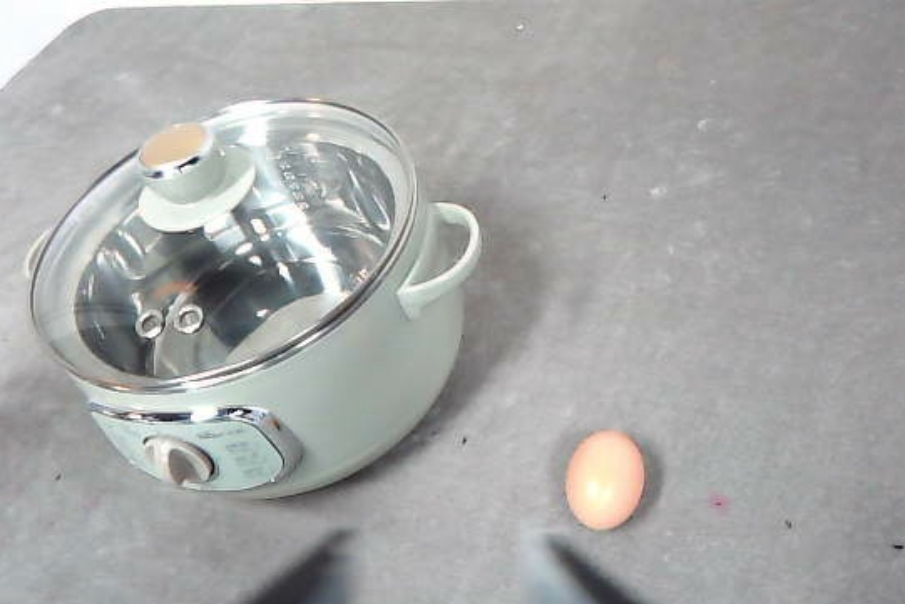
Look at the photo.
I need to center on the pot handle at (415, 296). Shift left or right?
Left
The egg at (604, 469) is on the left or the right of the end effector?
Right
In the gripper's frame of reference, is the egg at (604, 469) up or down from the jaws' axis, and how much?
11 centimetres down
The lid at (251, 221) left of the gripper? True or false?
True
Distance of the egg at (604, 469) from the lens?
41 centimetres
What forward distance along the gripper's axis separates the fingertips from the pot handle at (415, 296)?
29 centimetres
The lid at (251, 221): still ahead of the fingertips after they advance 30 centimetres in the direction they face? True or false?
True
